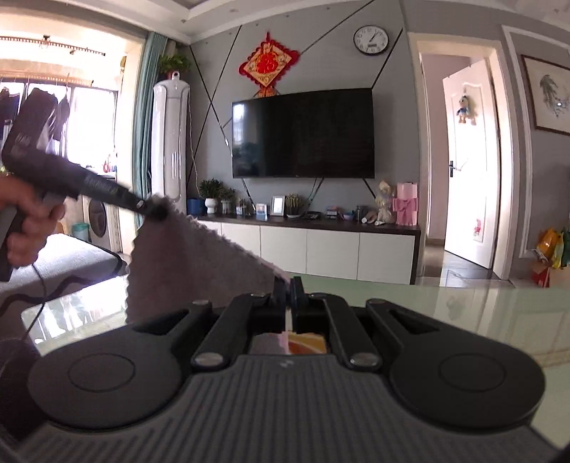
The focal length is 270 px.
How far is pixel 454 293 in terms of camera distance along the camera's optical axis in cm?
58.1

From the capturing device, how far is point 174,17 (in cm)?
194.1

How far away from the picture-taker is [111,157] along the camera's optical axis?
270.2 cm

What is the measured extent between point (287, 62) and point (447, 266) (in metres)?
2.440

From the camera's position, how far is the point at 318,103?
1.952 meters

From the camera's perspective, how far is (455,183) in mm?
2438

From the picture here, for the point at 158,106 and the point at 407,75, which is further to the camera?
the point at 158,106

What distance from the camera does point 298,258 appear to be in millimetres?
1977

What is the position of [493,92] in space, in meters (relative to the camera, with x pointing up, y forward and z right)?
(1.161, 1.602, 1.860)

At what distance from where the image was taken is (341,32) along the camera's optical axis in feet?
6.051

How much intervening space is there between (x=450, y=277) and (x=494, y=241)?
56.8cm

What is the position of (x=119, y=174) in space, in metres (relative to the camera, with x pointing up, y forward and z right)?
(0.509, 2.427, -1.815)

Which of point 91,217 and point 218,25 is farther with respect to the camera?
point 91,217

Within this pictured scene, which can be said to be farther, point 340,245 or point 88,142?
point 88,142

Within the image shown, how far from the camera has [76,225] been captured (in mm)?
2899

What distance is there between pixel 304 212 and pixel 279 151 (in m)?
0.559

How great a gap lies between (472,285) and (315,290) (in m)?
1.738
